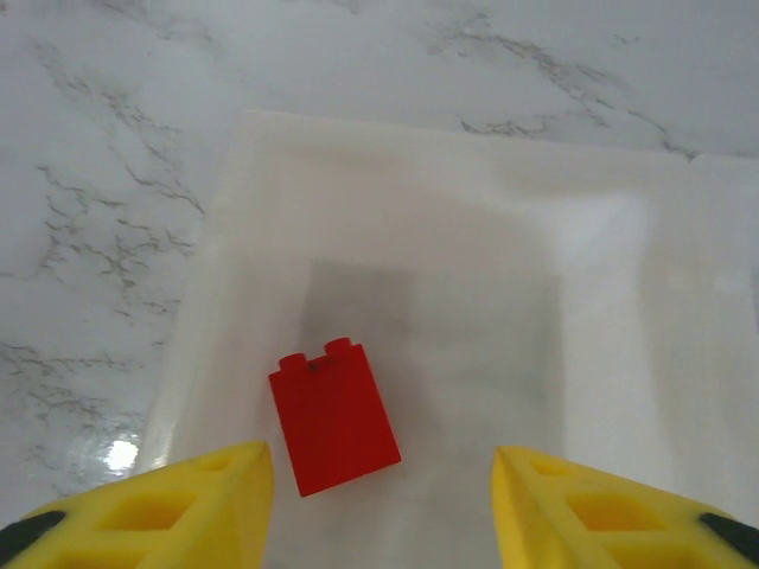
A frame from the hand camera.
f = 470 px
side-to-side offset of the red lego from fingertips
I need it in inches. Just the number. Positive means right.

-0.6

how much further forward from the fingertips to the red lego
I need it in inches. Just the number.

1.7

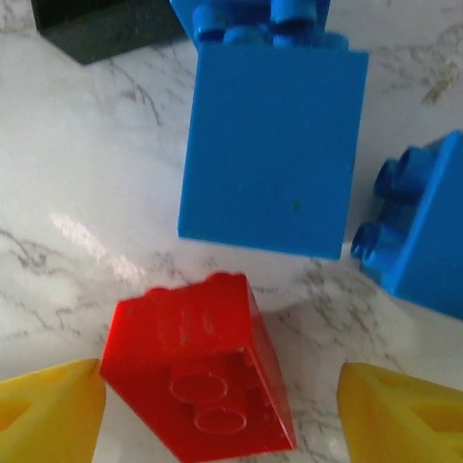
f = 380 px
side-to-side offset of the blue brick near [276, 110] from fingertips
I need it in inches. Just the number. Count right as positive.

0.4

